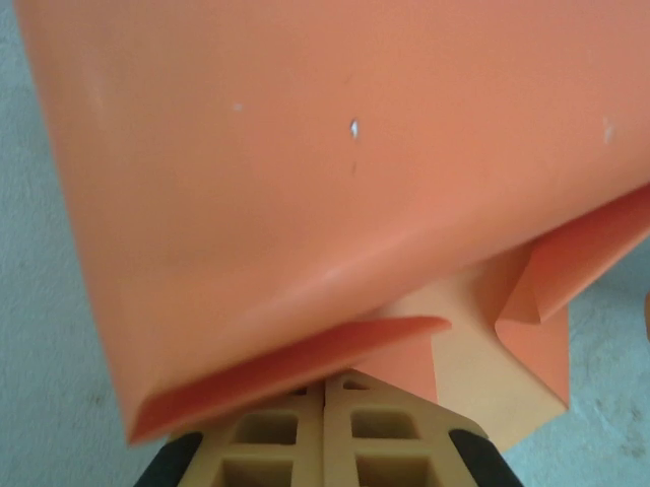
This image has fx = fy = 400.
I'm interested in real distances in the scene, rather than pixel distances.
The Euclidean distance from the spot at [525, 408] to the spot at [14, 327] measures 6 inches.
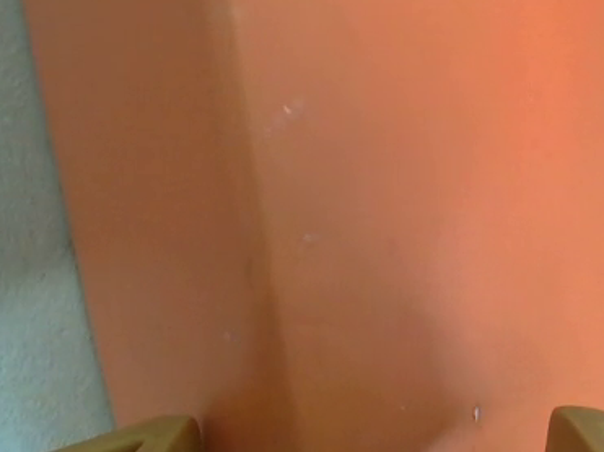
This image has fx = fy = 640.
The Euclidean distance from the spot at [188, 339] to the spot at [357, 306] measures 1 inch.
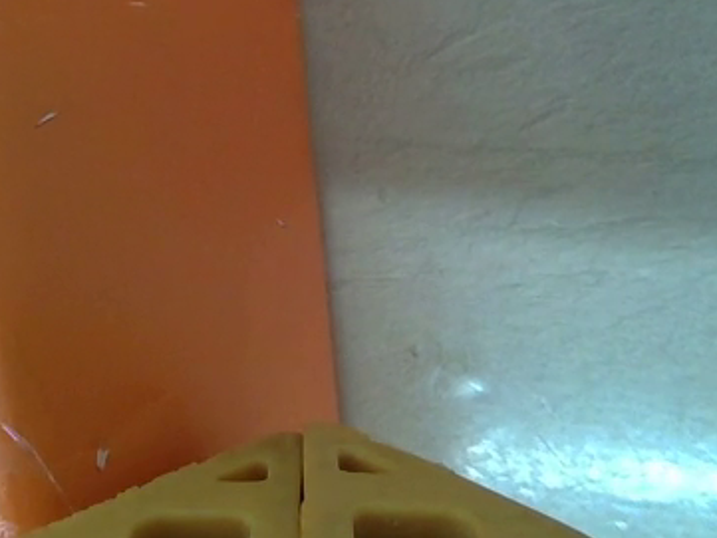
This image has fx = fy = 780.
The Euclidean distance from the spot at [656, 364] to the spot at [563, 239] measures 1 inch.
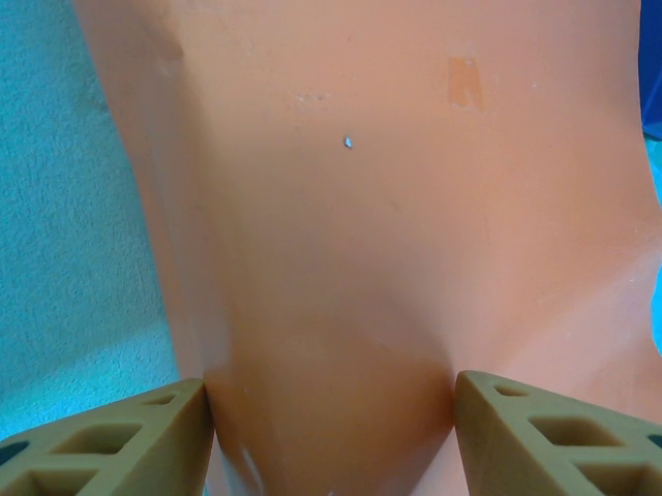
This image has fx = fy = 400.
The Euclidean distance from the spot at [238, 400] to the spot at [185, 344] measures 2 inches.
